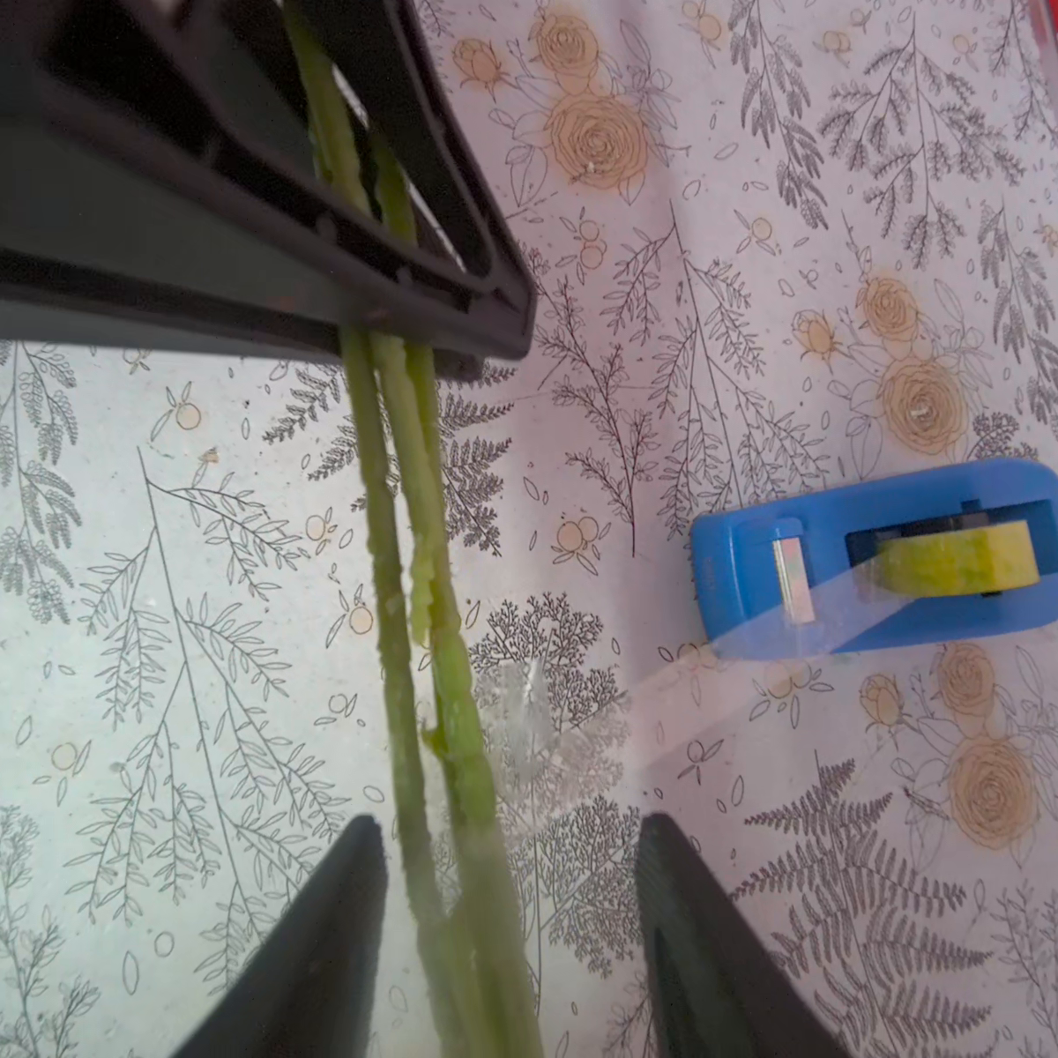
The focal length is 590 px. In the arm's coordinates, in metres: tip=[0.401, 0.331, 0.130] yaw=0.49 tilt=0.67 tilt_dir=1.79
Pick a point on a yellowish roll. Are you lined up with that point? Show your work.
Yellowish roll: pixel (981, 560)
Going straight down, the gripper lands at: (445, 736)
Error right in the image ≈ 0.155 m
Error up in the image ≈ 0.055 m
Image right, in the arm's axes = (cos(yaw), sin(yaw)) = (cos(0.49), sin(0.49)) = (0.882, 0.471)
Image up, in the arm's axes = (-sin(yaw), cos(yaw)) = (-0.471, 0.882)
Move = error right × image right + error up × image up = 0.155 × (0.882, 0.471) + 0.055 × (-0.471, 0.882) = (0.111, 0.122) m
Goal = tip + move = (0.401, 0.331) + (0.111, 0.122) = (0.512, 0.453) m
Distance to move = √(0.111² + 0.122²) = 0.165 m
Lined up (within 0.02 m)? 0.165 ≥ 0.02, so no
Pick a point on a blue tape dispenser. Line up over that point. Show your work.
Blue tape dispenser: pixel (858, 567)
Going straight down, the gripper lands at: (445, 736)
Error right in the image ≈ 0.134 m
Error up in the image ≈ 0.054 m
Image right, in the arm's axes = (cos(yaw), sin(yaw)) = (cos(0.49), sin(0.49)) = (0.882, 0.471)
Image up, in the arm's axes = (-sin(yaw), cos(yaw)) = (-0.471, 0.882)
Move = error right × image right + error up × image up = 0.134 × (0.882, 0.471) + 0.054 × (-0.471, 0.882) = (0.093, 0.111) m
Goal = tip + move = (0.401, 0.331) + (0.093, 0.111) = (0.494, 0.442) m
Distance to move = √(0.093² + 0.111²) = 0.145 m
Lined up before the move (within 0.02 m)? 0.145 ≥ 0.02, so no
